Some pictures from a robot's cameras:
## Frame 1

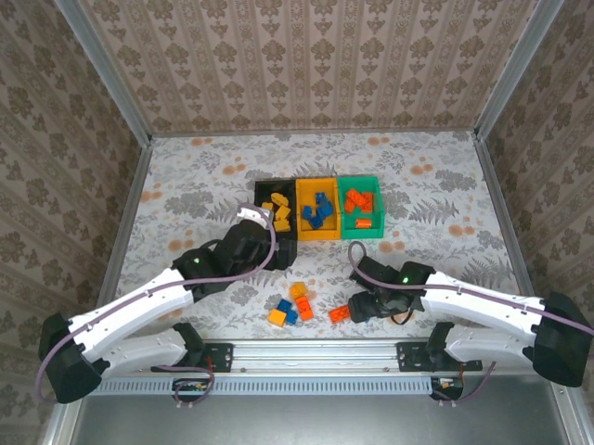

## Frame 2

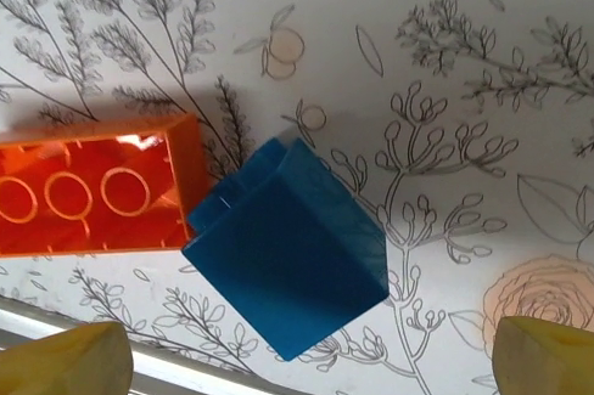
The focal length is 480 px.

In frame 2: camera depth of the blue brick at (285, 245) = 4.1 inches
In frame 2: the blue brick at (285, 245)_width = 1.7 inches
